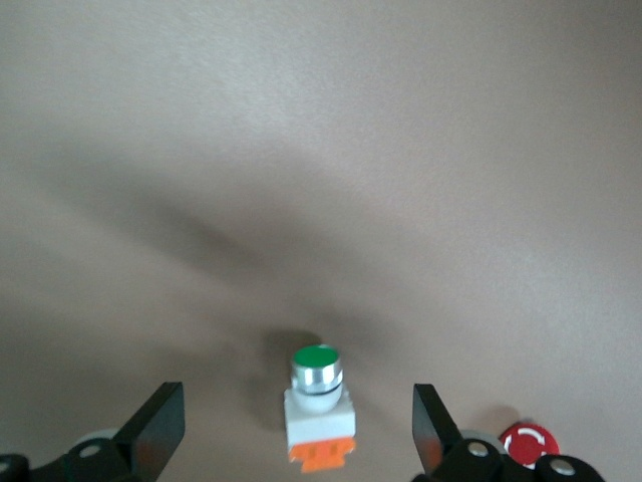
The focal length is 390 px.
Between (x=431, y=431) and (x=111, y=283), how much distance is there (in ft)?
0.542

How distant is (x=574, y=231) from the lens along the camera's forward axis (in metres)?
0.232

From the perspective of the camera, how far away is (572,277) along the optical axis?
0.241 meters

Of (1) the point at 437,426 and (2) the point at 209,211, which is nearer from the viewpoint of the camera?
(1) the point at 437,426

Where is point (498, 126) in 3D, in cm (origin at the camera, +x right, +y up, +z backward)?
(9.3, 6.4, -20.8)

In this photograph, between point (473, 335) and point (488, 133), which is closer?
point (488, 133)

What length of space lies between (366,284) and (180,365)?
113 millimetres

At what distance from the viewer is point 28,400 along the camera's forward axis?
0.675 ft

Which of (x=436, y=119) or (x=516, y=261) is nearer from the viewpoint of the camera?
(x=436, y=119)

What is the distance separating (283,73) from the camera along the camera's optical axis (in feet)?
0.604

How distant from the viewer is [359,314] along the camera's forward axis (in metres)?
0.224

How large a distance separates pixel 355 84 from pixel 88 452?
0.584ft

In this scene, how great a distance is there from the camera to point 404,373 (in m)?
0.239

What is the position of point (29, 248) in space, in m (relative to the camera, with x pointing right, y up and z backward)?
(-0.142, -0.002, -0.186)

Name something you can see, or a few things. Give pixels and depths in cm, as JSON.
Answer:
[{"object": "silver green-capped button", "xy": [320, 406], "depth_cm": 20.7}]

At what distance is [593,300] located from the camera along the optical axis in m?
0.248

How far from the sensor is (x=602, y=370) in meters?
0.264

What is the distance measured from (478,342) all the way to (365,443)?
0.317ft
